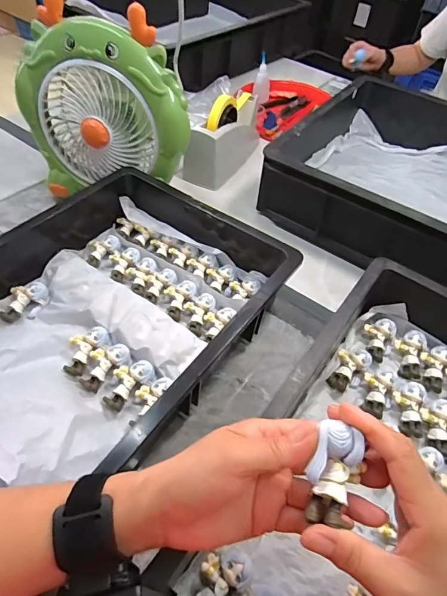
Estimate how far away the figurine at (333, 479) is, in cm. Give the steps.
Endpoints: (342, 422), (323, 524)
True span ≈ 6.4 cm
Span in pixels = √((342 - 323)² + (524 - 422)²) = 104 px
Focal length ≈ 400 px
Distance from the camera = focal length × true span / span in pixels = 400 × 6.4 / 104 = 24.6 cm
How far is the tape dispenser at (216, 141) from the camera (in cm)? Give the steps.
Endpoints: (255, 96), (185, 181)
True span ≈ 20.8 cm
Span in pixels = √((255 - 185)² + (181 - 96)²) = 110 px
Distance from the camera = focal length × true span / span in pixels = 400 × 20.8 / 110 = 75.6 cm
